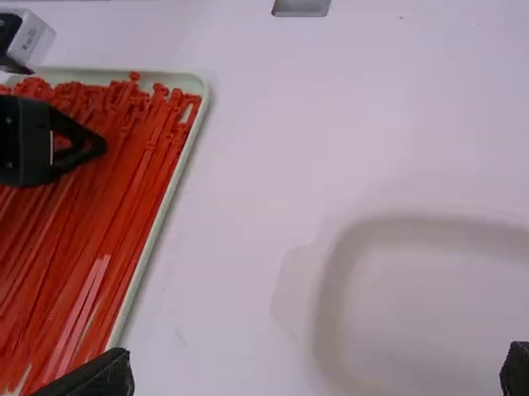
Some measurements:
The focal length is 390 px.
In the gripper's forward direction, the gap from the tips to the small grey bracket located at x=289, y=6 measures 427 mm.
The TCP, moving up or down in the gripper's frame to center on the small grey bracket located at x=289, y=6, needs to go 106 mm up.
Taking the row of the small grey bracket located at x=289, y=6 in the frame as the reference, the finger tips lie below it.
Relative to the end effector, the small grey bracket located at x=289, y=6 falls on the left.
